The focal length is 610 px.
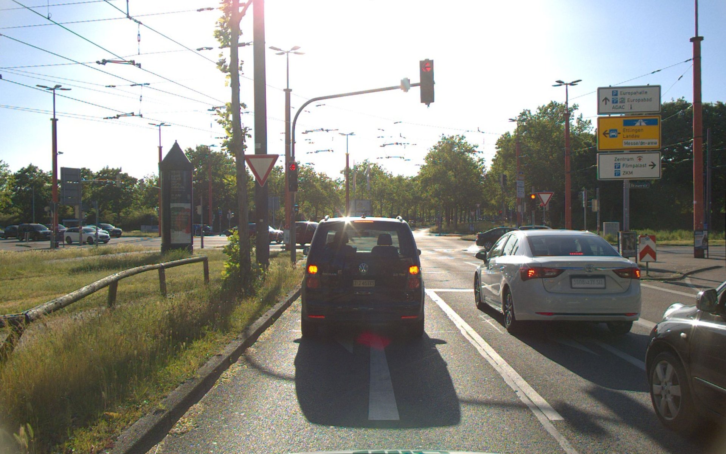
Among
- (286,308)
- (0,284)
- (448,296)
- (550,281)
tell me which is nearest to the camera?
(550,281)

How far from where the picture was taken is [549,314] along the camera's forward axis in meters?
8.12

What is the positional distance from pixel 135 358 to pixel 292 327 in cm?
346

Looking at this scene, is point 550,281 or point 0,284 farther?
point 0,284

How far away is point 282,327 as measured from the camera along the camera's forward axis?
9.25 meters

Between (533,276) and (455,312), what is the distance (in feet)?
9.42

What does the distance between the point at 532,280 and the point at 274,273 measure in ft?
23.3

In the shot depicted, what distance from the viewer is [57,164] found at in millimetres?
50304

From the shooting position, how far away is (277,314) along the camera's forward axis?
982 centimetres

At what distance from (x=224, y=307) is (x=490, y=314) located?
4544 mm

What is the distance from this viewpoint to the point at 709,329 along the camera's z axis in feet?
14.4

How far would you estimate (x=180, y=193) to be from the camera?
2979 centimetres

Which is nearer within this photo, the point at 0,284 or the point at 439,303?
the point at 439,303

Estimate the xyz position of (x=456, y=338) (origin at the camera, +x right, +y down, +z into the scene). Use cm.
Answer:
(121, 150, 840)

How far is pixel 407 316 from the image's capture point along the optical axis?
7.96 m

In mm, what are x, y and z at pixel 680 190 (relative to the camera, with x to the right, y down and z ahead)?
(33153, -3384, 65028)

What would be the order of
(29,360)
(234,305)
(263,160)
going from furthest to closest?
1. (263,160)
2. (234,305)
3. (29,360)

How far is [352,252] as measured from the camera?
976cm

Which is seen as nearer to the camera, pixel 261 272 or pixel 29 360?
pixel 29 360

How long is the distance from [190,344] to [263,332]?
158cm

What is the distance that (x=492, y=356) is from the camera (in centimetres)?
706

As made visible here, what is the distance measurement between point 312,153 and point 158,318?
84.9ft

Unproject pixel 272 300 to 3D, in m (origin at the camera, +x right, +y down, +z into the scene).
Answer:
(-1.75, 1.34, 11.12)
